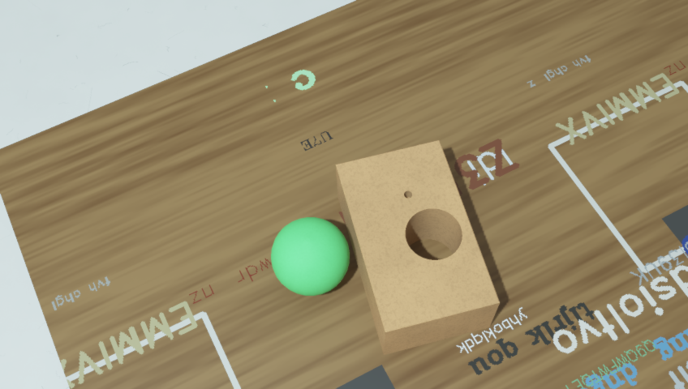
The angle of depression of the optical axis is 62°.
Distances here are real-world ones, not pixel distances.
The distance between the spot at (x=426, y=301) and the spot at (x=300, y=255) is 7 cm.
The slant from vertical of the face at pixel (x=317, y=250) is 69°.
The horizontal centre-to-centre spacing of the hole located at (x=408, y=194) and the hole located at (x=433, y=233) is 3 cm.
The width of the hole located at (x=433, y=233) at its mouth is 3 cm.
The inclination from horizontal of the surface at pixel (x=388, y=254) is 0°.
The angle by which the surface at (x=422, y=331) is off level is 90°.
